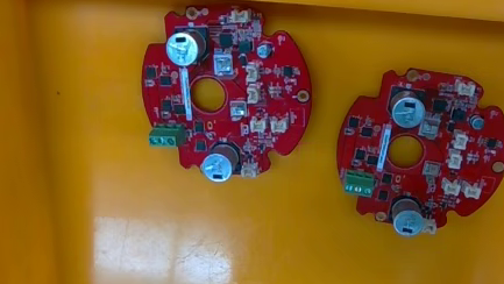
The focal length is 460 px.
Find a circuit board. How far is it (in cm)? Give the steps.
Pixel: (465, 156)
Edges: (348, 111), (496, 188)
Size in pixels = sqrt((496 - 348)^2 + (188 - 111)^2) = 167 px
True size ≈ 9.1 cm
Distance = focal length * true size / size in pixels = 460 * 9.1 / 167 = 25.1 cm
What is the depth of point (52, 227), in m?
0.281
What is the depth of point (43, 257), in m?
0.276
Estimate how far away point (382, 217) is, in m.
0.267
